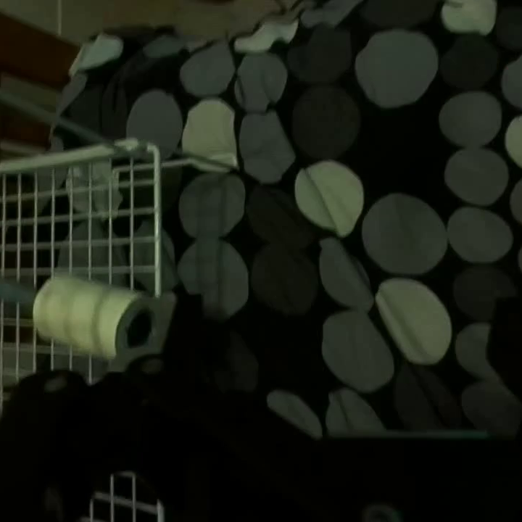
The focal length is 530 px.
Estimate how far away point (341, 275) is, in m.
0.55
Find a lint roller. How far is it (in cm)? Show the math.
Pixel: (107, 320)
Endpoints: (62, 342), (74, 277)
Size in the image = sqrt((74 - 62)^2 + (342 - 277)^2) = 66 px
Real size ≈ 5.9 cm
Distance = focal length * real size / size in the image = 530 * 5.9 / 66 = 47.4 cm
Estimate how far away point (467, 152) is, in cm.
48.4
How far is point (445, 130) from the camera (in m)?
0.50
